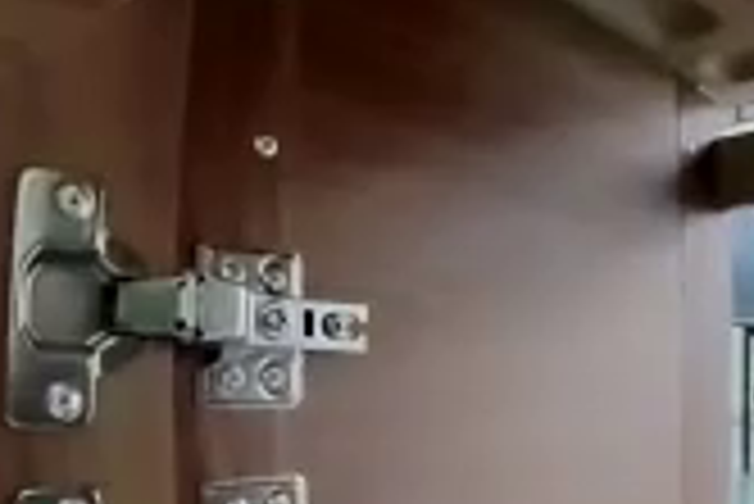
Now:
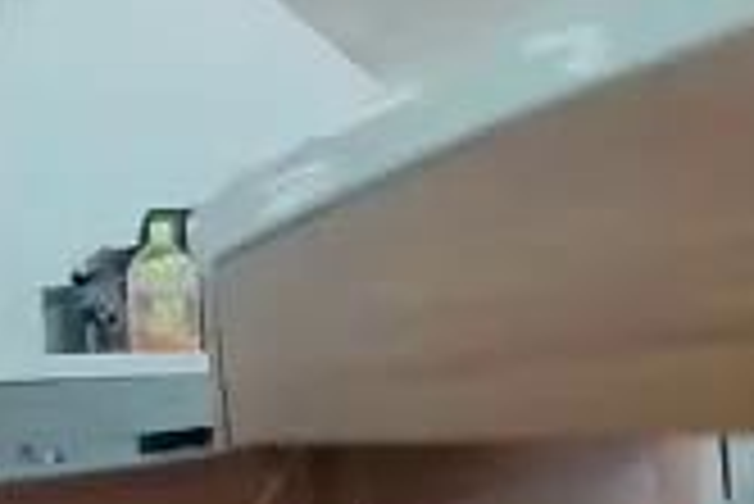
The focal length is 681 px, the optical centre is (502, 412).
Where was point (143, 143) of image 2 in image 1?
hidden
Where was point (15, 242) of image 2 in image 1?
hidden
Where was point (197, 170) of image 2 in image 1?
hidden
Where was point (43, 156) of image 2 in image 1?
hidden
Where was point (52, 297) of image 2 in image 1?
hidden
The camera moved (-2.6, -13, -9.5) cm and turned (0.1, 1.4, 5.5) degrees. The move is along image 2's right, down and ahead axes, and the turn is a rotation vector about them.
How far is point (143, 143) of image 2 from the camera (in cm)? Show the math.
Match in image 1: hidden, so can't triangulate
Estimated depth ~ 320.2 cm
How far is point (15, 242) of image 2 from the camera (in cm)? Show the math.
Match in image 1: hidden, so can't triangulate
Estimated depth ~ 247.4 cm
